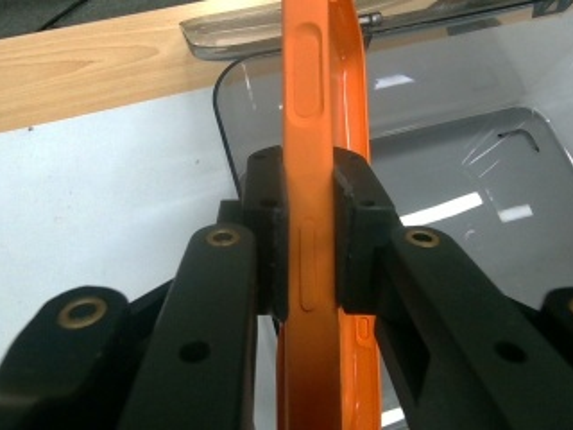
<question>is point [382, 20] behind point [179, 298] depth-wise</question>
<answer>Yes.</answer>
<question>Guess how far point [396, 163] is from the lens. Give it in centimeters.</question>
<answer>25.3 centimeters.</answer>
<question>What's the as-the-crow-flies distance from point [396, 163] to point [179, 298] in centimeters?</question>
<answer>21.5 centimeters.</answer>
<question>distance point [280, 176] and point [382, 20]
Give it in centimeters.</question>
<answer>10.8 centimeters.</answer>
<question>How far back from the lens is point [341, 169] in centimeters?</question>
<answer>10.1 centimeters.</answer>
